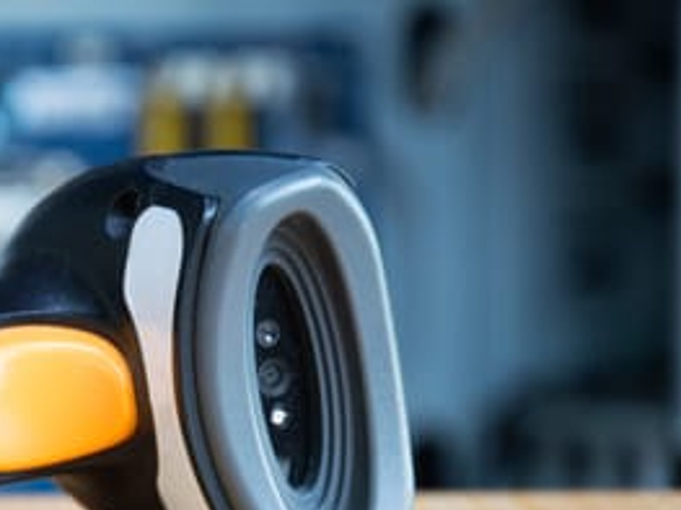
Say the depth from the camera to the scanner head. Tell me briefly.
The scanner head sits 432 millimetres from the camera.

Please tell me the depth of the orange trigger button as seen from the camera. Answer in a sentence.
Seen from the camera, the orange trigger button lies at a depth of 452 millimetres.

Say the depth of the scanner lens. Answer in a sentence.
Measured from the camera, the scanner lens is 448 millimetres away.

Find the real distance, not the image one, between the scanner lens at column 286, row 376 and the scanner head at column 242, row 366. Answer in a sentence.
The direct distance between the scanner lens at column 286, row 376 and the scanner head at column 242, row 366 works out to 18 millimetres.

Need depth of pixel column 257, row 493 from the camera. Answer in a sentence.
Along the camera's viewing axis, pixel column 257, row 493 is 433 millimetres out.

